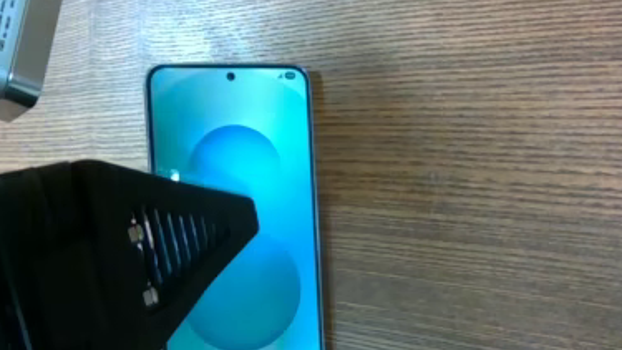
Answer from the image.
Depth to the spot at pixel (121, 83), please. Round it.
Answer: Roughly 29 cm.
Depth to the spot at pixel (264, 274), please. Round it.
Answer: Roughly 22 cm.
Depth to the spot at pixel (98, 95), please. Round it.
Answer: Roughly 29 cm.
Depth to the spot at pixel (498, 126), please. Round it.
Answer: Roughly 21 cm.
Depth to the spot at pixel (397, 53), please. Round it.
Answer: Roughly 22 cm.
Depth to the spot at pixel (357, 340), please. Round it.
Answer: Roughly 23 cm.
